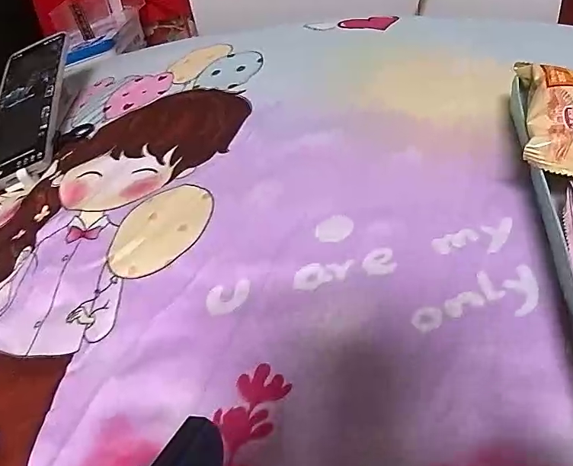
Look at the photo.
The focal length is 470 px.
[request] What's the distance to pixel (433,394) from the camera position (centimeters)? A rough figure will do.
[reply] 17 centimeters.
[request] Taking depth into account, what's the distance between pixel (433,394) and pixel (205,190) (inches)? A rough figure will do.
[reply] 7 inches.
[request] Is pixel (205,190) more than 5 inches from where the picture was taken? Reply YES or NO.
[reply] YES.
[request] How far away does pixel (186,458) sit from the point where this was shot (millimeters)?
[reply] 91 millimeters.
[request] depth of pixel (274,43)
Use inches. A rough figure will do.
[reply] 16 inches.
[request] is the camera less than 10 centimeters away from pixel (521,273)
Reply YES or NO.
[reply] NO.
